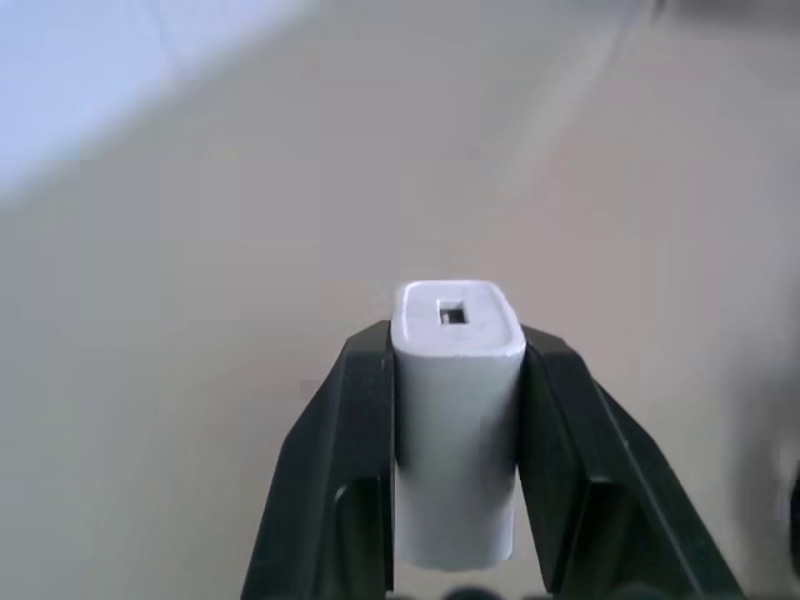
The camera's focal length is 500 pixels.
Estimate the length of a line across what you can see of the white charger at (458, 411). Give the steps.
True size ≈ 5.4 cm
Edges: (458, 280), (458, 570)
Size in pixels = 570 - 280 = 290 px
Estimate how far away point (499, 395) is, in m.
0.077
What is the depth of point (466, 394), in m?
0.077
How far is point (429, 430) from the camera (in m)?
0.079
